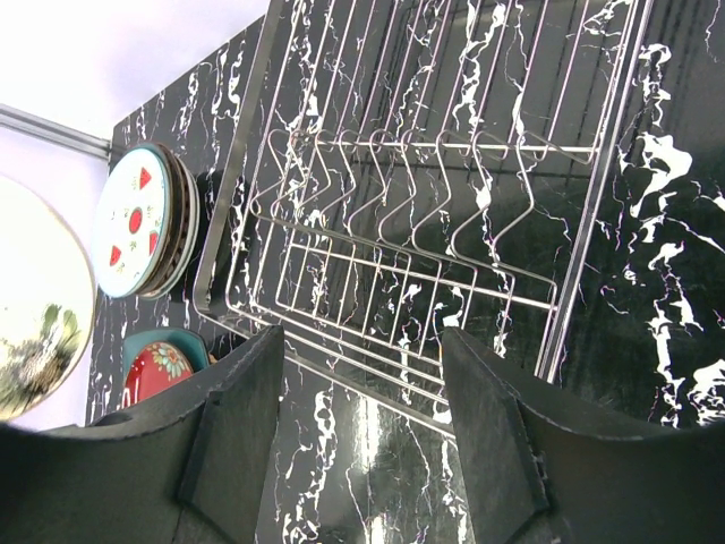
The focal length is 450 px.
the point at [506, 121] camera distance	36 cm
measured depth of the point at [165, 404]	8 cm
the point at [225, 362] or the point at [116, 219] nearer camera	the point at [225, 362]
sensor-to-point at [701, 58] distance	29 cm
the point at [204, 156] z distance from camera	64 cm
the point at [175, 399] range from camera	8 cm
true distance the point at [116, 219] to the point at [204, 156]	16 cm
